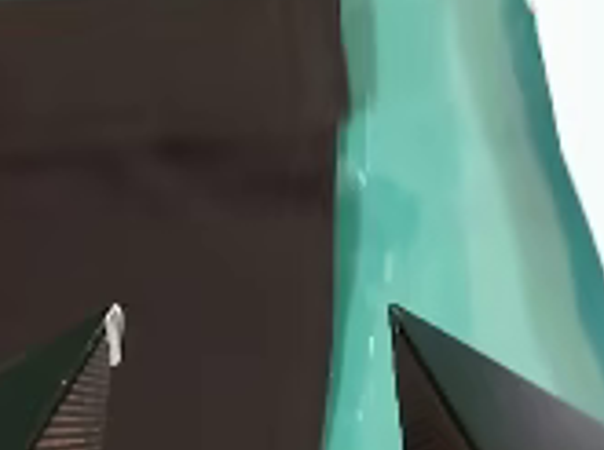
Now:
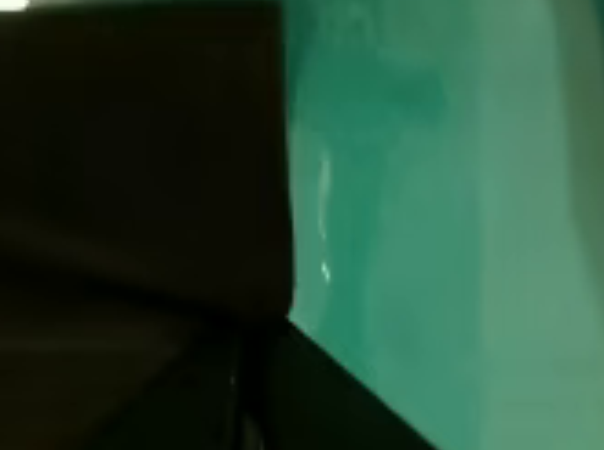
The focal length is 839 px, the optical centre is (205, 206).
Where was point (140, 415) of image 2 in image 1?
on the gripper
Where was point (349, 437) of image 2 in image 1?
on the gripper
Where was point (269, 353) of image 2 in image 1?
on the gripper
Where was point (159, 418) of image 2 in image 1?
on the gripper
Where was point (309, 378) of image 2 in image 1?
on the gripper
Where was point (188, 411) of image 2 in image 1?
on the gripper
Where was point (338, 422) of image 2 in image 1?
on the gripper
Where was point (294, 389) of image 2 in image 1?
on the gripper
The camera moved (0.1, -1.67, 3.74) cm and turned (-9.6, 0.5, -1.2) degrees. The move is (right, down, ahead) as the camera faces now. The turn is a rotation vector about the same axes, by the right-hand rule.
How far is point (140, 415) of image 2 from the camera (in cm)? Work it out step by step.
Match in image 1: it moves with the camera, so can't triangulate
Estimated depth ≈ 11.8 cm
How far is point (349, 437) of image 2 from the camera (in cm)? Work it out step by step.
Match in image 1: it moves with the camera, so can't triangulate
Estimated depth ≈ 11.1 cm
